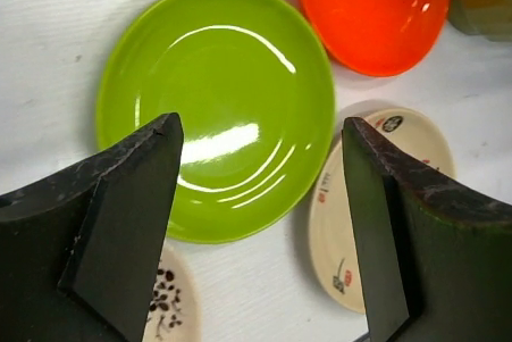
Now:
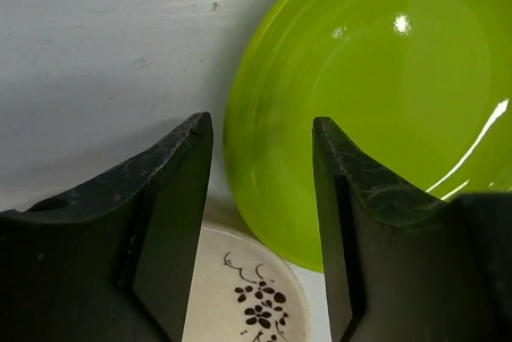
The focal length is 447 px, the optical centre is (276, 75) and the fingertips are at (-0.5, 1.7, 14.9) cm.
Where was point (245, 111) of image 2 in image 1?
[107, 125]
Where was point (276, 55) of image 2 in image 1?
[125, 82]
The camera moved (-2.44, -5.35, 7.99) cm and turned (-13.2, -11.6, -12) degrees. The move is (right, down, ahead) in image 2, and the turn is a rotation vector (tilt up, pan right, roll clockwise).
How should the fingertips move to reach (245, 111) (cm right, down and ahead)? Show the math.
Match in image 1: (107, 125)
Lens distortion: small
Corrected for the turn = (107, 125) rotated by (13.2, 11.6, 12) degrees = (207, -3)
Disparity in y = -3 - 111 = -114 px
Pixels from centre = -3 - 75 = -78 px
Depth = (focal length * move down - pixels from centre * move ahead) / disparity = (447 * (-5.35) - (-78) * 7.99) / (-114) = (-2391.45 - (-623.22)) / (-114) = -1768.23 / (-114) = 15.5 cm
Right of the camera = (x - centre x) * depth / focal length = (245 - 276) * 15.5 / 447 = -1.1 cm
Down from the camera = (y - centre y) * depth / focal length = (111 - 75) * 15.5 / 447 = 1.2 cm
From the fingertips = (right, down, depth) - fingertips = (-1.1, 1.2, 15.5) - (-0.5, 1.7, 14.9) = (-0.6, -0.5, 0.6) cm
Would closing now pinch that exact spot? maybe
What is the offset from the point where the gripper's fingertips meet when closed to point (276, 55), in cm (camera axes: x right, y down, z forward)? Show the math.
Match in image 1: (125, 82)
Lens distortion: small
Corrected for the turn = (125, 82) rotated by (13.2, 11.6, 12) degrees = (230, -42)
Disparity in y = -42 - 55 = -97 px
Pixels from centre = -42 - 75 = -117 px
Depth = (focal length * move down - pixels from centre * move ahead) / disparity = (447 * (-5.35) - (-117) * 7.99) / (-97) = (-2391.45 - (-934.83)) / (-97) = -1456.62 / (-97) = 15.0 cm
Right of the camera = (x - centre x) * depth / focal length = (276 - 276) * 15.0 / 447 = 0.0 cm
Down from the camera = (y - centre y) * depth / focal length = (55 - 75) * 15.0 / 447 = -0.7 cm
From the fingertips = (right, down, depth) - fingertips = (0.0, -0.7, 15.0) - (-0.5, 1.7, 14.9) = (0.5, -2.4, 0.1) cm
Would closing now pinch that exact spot? no
